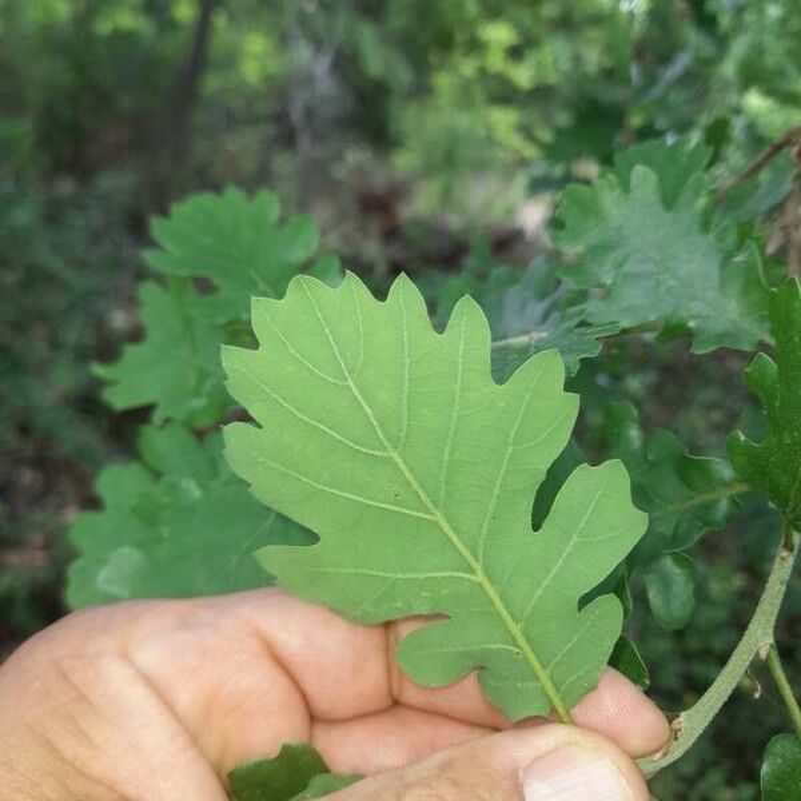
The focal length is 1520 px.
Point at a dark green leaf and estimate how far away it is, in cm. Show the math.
Pixel: (660, 259)
Edge pixels: (566, 192), (764, 334)
Span in the image = sqrt((764 - 566)**2 + (334 - 192)**2) = 244 px
Actual span ~ 6.3 cm
Distance from the camera = focal length * actual span / span in the image = 1520 * 6.3 / 244 = 39.2 cm
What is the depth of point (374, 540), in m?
0.355
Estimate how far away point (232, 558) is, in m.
0.423
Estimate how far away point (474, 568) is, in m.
0.354
